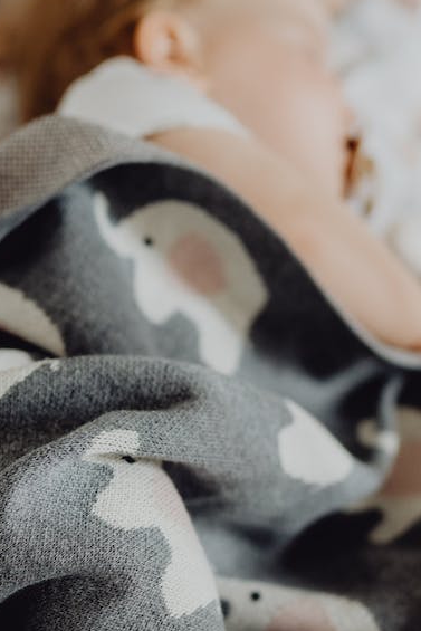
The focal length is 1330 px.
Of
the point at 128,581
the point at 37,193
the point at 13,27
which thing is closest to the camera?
the point at 128,581

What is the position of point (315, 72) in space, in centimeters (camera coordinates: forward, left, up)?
(99, -8, 18)

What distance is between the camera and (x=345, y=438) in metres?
0.81

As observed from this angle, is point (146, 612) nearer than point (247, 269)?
Yes

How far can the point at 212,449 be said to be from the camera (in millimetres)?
617

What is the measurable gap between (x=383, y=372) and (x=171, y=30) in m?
0.29

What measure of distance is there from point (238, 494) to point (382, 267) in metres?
0.27

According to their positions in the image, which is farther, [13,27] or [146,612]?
[13,27]

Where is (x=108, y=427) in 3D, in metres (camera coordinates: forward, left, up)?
(0.59, 0.04, -0.05)

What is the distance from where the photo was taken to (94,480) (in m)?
0.58

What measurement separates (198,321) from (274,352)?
0.20ft

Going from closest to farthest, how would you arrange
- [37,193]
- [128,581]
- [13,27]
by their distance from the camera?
[128,581], [37,193], [13,27]

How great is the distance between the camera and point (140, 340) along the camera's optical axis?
704mm

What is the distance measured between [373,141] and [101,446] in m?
0.52

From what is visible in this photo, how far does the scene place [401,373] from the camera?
842 millimetres

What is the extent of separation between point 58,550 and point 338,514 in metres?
0.26

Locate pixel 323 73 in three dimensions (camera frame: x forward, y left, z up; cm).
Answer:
(100, -8, 18)

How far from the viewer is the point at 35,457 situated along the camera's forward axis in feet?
1.86

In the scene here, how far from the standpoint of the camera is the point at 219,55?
96 cm

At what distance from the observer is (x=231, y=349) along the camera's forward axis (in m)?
0.77

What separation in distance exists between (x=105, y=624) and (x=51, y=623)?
25 millimetres

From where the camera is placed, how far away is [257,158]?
0.85 m

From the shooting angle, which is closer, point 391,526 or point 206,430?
point 206,430
